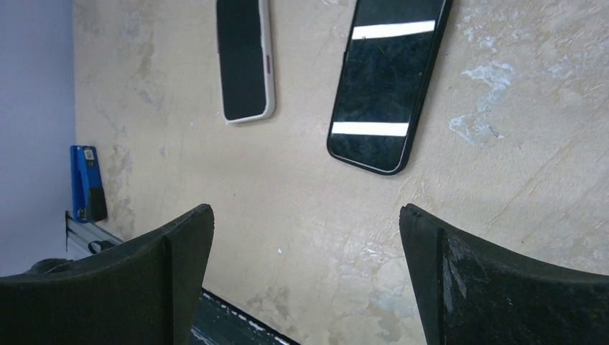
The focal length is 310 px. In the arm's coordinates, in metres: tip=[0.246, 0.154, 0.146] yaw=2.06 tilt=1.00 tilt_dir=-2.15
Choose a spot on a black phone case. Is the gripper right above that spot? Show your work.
Black phone case: at (442, 18)
Going straight down, the gripper lands at: (406, 188)
Gap right in the picture ≈ 0.029 m
Gap up in the picture ≈ 0.126 m
Picture right, in the arm's axes = (cos(yaw), sin(yaw)) = (cos(2.06), sin(2.06)) = (-0.470, 0.883)
Picture up, in the arm's axes = (-sin(yaw), cos(yaw)) = (-0.883, -0.470)
Move = gap right × picture right + gap up × picture up = 0.029 × (-0.470, 0.883) + 0.126 × (-0.883, -0.470) = (-0.125, -0.034) m
Goal = tip + move = (0.246, 0.154) + (-0.125, -0.034) = (0.121, 0.120) m
Length of the move = √((-0.125)² + (-0.034)²) = 0.130 m
Lined up (within 0.02 m)? 0.130 ≥ 0.02, so no
